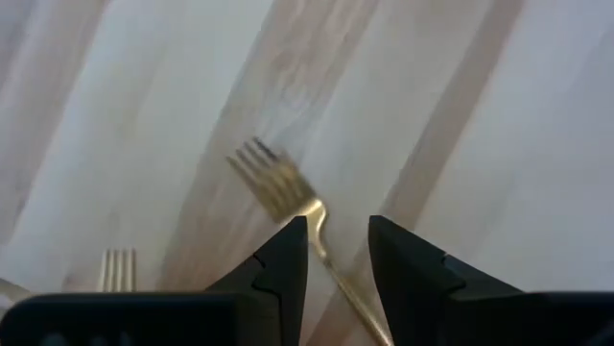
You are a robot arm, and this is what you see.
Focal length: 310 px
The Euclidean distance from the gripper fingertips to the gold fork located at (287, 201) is 0.047 m.
